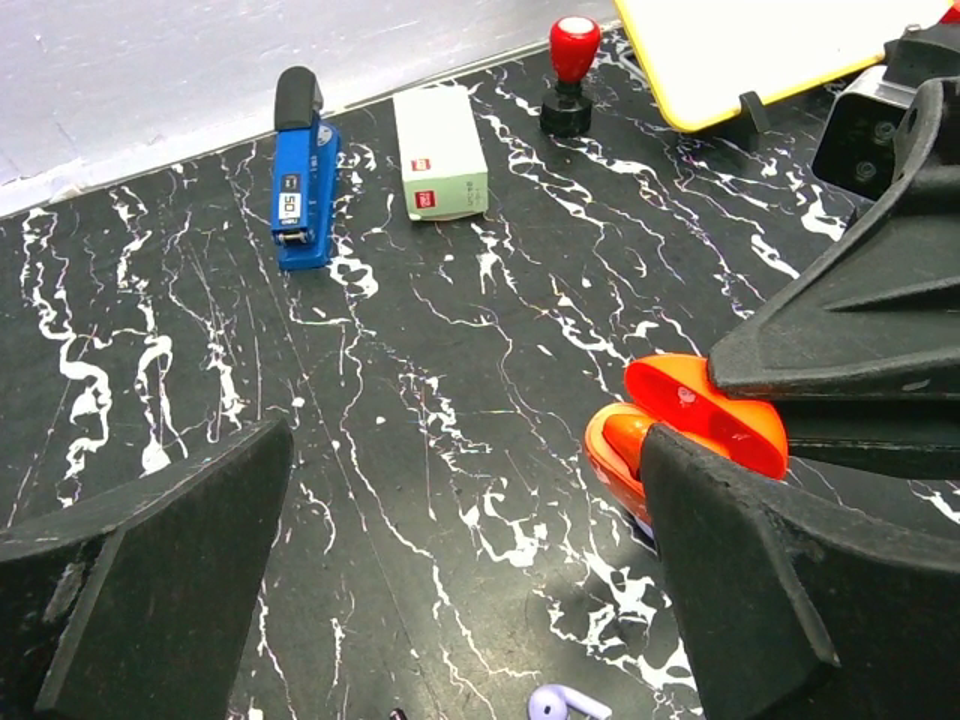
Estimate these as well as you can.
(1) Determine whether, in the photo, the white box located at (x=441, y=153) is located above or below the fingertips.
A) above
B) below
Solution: A
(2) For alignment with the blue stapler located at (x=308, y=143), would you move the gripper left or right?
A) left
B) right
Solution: A
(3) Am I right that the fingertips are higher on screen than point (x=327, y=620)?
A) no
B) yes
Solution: B
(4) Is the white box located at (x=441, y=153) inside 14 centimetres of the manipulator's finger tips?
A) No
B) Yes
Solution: A
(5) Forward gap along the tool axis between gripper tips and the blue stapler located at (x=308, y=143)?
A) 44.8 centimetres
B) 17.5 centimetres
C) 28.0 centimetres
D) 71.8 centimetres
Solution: C
